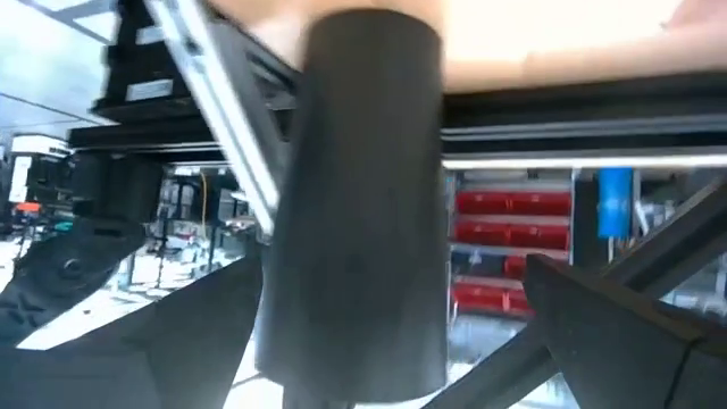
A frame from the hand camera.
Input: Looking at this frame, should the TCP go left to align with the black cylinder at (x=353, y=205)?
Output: Yes.
